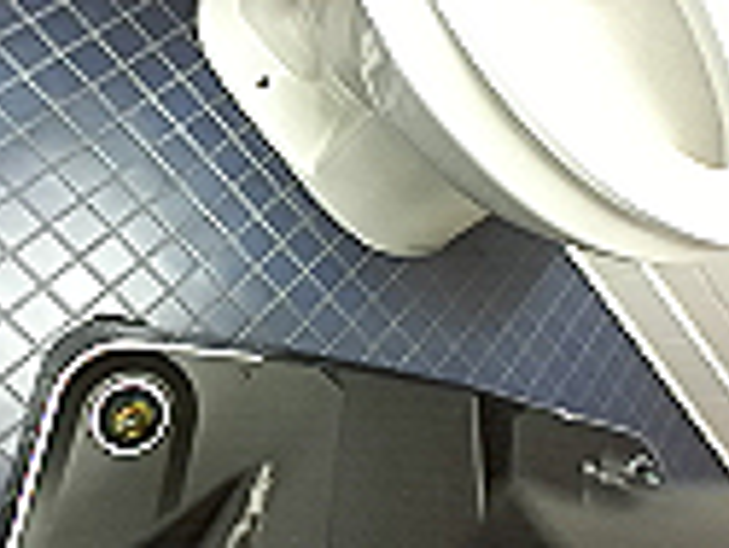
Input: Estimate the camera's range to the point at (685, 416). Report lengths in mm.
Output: 1106 millimeters
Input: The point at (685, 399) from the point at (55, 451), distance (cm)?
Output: 115.8 centimeters
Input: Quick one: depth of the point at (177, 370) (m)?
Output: 0.398 meters
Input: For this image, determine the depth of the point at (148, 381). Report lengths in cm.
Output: 37.5 centimeters
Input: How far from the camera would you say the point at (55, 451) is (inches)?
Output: 13.5 inches
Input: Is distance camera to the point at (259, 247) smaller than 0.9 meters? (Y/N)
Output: Y
